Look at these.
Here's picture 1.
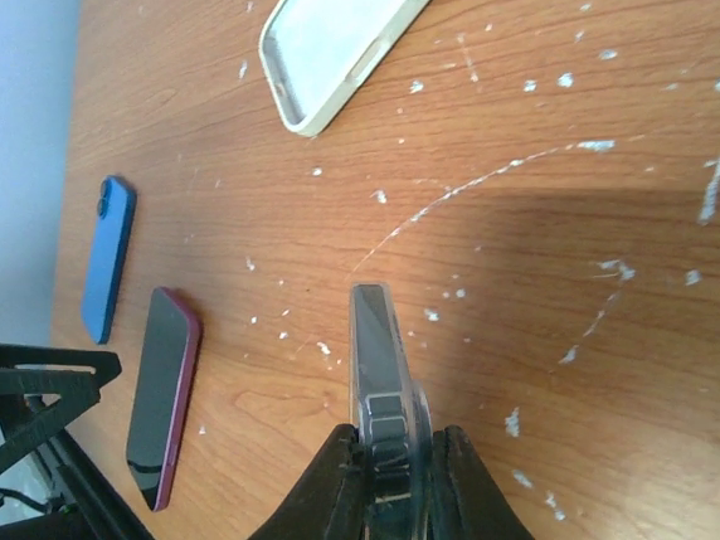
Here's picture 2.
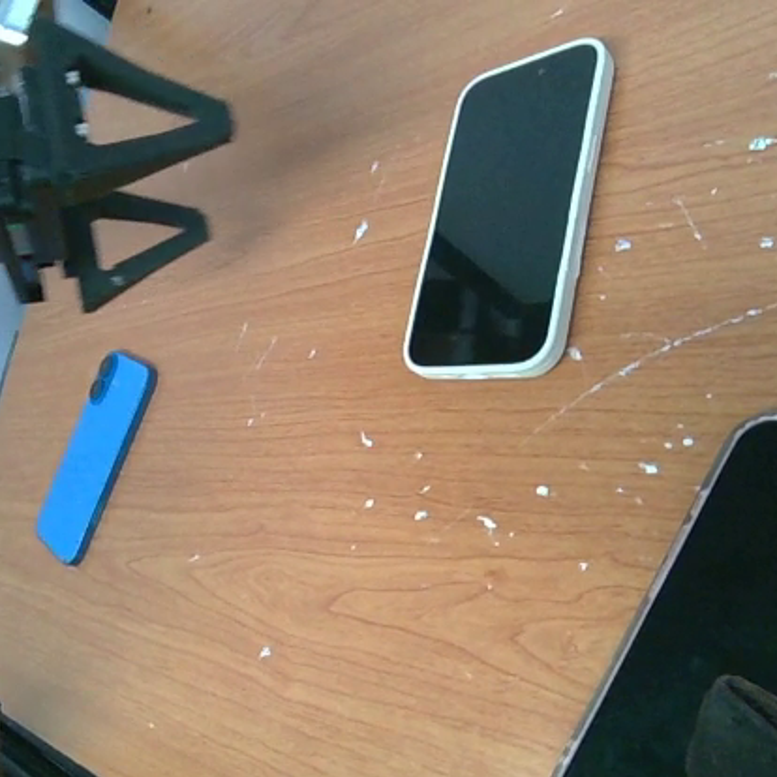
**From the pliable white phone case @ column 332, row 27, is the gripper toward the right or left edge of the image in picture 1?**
right

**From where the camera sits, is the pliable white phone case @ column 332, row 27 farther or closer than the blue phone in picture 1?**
closer

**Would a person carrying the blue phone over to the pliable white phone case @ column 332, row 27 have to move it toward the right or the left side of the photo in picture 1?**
right

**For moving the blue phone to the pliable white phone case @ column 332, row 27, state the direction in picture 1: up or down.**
up

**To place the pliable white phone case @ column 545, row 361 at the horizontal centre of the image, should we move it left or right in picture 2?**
left

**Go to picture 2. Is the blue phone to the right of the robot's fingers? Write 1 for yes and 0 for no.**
0

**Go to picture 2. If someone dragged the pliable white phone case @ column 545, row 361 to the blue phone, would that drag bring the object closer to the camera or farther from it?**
farther

